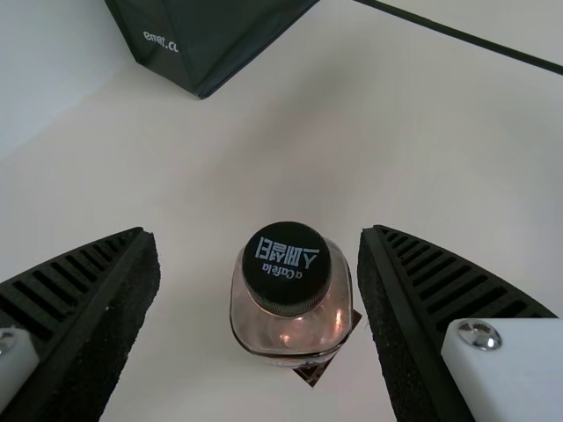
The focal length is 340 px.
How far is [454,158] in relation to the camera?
1.196 ft

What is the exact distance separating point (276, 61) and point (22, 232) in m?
0.358

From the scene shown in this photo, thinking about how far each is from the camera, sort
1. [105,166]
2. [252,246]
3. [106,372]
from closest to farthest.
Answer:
[106,372] < [252,246] < [105,166]

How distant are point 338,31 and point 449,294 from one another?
47.9 cm

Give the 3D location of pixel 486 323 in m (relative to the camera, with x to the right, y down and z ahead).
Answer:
(0.041, 0.024, 0.069)

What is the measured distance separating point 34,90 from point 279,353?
1.379 feet

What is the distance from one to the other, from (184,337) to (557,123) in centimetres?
44.9

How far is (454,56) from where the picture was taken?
0.440m

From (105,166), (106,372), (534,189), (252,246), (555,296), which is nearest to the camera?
(106,372)

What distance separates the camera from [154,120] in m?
0.418

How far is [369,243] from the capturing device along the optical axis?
11.0cm

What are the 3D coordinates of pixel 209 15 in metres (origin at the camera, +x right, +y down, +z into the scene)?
(-0.079, -0.211, 0.377)

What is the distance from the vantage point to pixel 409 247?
10.6cm

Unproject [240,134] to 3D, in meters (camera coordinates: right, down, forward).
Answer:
(-0.047, -0.083, 0.399)

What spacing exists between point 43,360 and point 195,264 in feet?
0.859

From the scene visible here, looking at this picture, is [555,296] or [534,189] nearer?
[555,296]

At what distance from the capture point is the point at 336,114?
0.404 metres

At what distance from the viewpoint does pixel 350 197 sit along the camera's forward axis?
0.350 m

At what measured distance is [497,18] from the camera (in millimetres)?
471

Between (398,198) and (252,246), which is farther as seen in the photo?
(398,198)

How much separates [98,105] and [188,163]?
0.537ft

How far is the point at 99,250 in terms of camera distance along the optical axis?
0.104m

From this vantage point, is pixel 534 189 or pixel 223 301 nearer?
pixel 223 301
